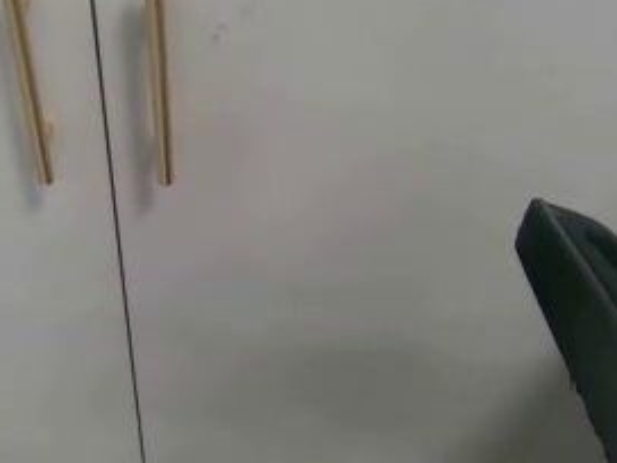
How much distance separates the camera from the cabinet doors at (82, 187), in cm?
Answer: 50.9 centimetres.
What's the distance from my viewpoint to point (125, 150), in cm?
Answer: 49.5 centimetres.
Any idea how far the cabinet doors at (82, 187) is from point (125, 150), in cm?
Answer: 4.5 centimetres.
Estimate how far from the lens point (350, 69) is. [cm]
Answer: 47.9 centimetres.
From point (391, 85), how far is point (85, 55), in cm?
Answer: 19.4 centimetres.
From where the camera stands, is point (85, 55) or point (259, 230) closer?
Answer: Point (85, 55).
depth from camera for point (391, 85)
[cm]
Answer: 49.2 centimetres.
